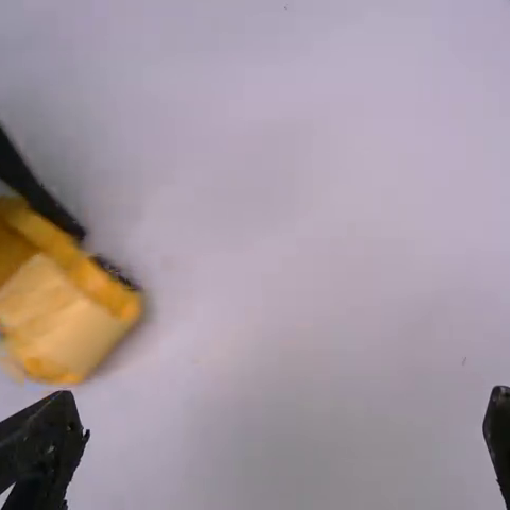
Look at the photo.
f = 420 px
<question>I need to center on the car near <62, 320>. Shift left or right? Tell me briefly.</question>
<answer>Easy: left.</answer>
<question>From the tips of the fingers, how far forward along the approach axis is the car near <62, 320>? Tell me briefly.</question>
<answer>8.5 cm from the fingertips.</answer>
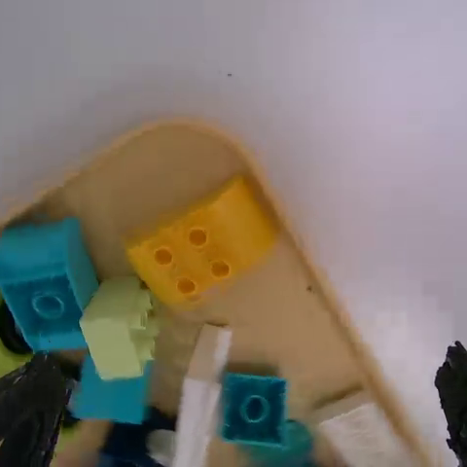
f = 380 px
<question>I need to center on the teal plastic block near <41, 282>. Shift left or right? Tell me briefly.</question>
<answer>Easy: left.</answer>
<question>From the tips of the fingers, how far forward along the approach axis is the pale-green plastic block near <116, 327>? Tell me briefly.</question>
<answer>5.5 cm from the fingertips.</answer>
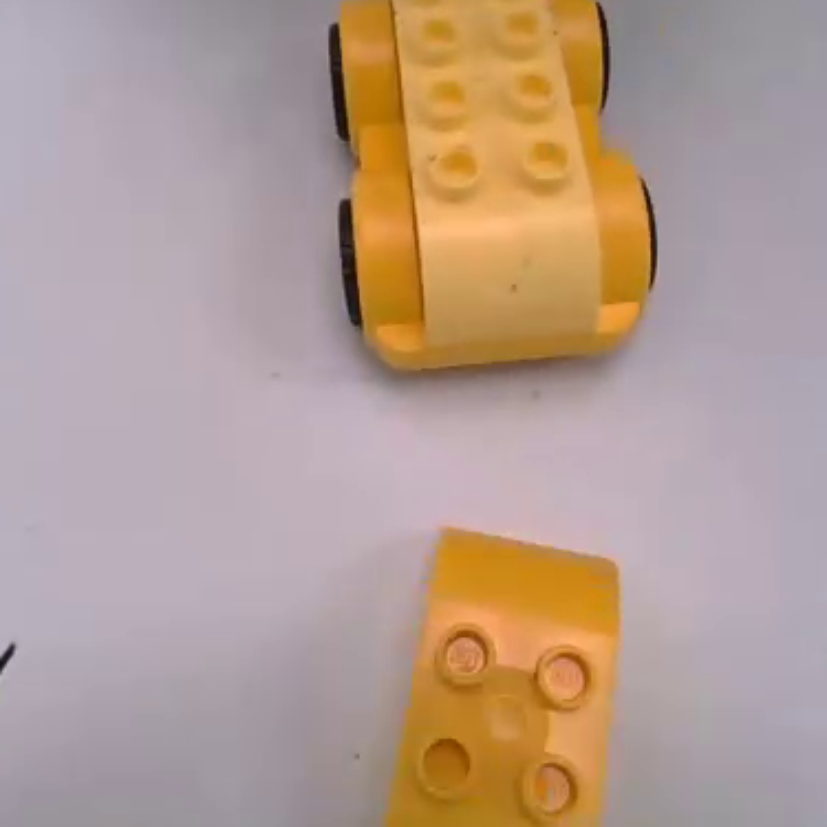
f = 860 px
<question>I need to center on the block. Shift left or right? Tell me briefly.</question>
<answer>Easy: right.</answer>
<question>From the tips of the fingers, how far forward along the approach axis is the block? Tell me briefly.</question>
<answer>2.5 cm from the fingertips.</answer>
